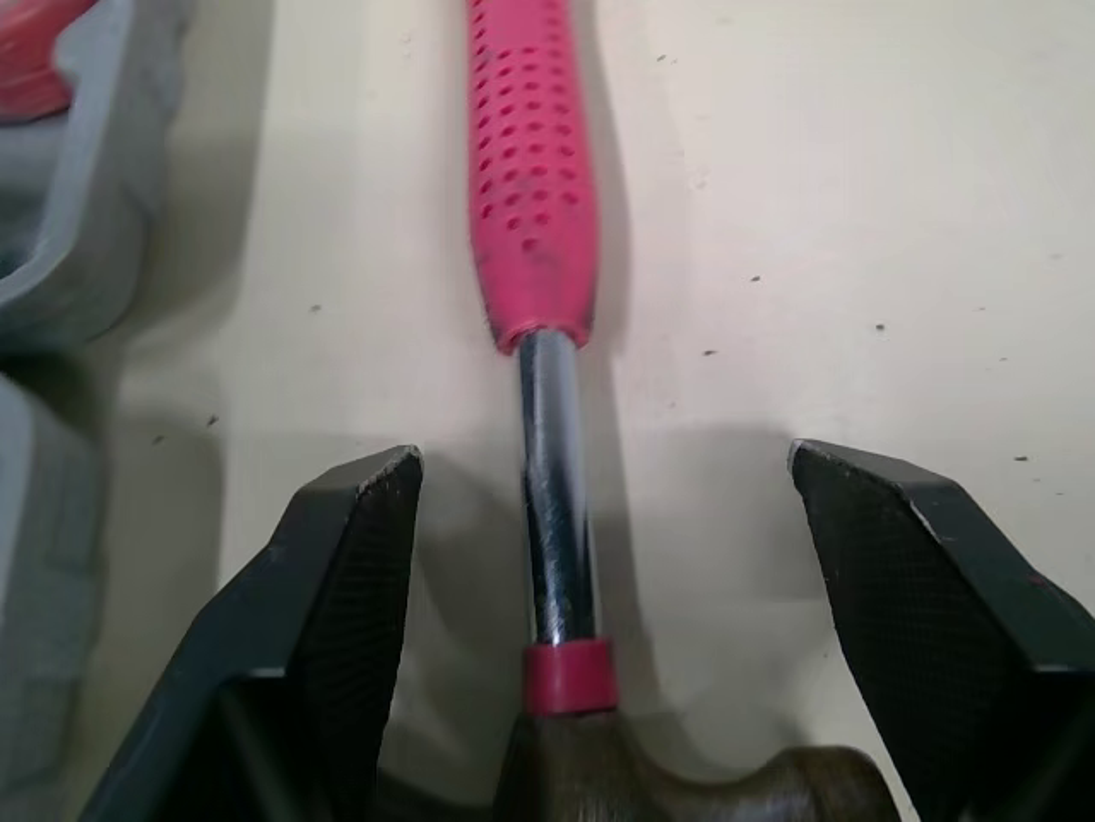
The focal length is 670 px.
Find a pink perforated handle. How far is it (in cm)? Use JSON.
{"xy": [534, 196], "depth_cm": 10.5}
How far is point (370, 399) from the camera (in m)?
0.110
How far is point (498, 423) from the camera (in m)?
0.109
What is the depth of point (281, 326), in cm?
11.4
